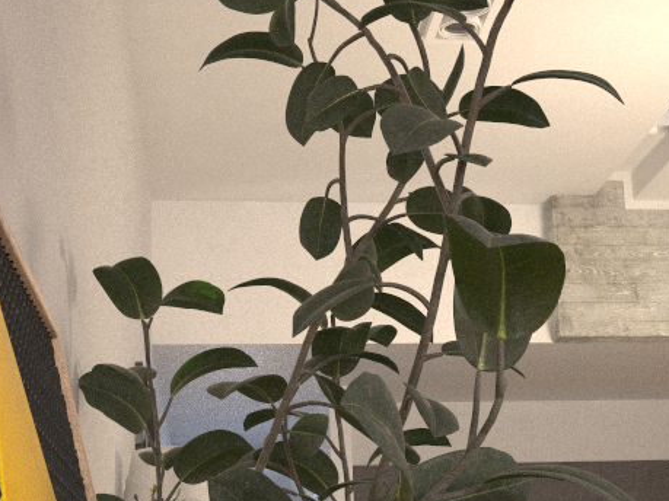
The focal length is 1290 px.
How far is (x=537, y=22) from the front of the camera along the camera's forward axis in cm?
534

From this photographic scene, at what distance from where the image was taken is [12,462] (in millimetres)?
1011

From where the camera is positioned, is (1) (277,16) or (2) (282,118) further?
(2) (282,118)

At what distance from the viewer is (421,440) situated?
2689 mm

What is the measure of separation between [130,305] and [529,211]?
4897mm

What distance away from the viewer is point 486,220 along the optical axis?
82.7 inches

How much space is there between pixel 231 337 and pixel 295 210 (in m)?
0.82

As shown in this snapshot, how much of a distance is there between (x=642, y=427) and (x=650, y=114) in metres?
3.52

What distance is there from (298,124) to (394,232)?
0.51 meters

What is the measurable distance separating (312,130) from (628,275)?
17.5ft

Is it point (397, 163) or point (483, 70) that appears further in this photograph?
point (397, 163)

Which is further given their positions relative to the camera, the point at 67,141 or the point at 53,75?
the point at 67,141

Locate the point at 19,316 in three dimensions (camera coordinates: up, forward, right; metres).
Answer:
(-0.07, 1.44, -0.35)

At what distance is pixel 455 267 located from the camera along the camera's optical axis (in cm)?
142

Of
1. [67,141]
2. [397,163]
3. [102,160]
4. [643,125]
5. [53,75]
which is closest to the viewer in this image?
[397,163]

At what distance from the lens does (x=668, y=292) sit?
726cm

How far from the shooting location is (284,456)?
2.55 metres

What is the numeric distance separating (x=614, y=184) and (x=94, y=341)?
4645mm

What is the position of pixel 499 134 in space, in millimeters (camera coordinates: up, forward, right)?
(570, 6486, 820)

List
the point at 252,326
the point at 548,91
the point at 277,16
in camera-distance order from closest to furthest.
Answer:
the point at 277,16, the point at 548,91, the point at 252,326

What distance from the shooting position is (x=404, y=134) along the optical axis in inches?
68.7

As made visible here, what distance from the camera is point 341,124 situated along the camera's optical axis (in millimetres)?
2468

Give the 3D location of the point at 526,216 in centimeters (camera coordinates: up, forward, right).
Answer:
(20, 751, 112)
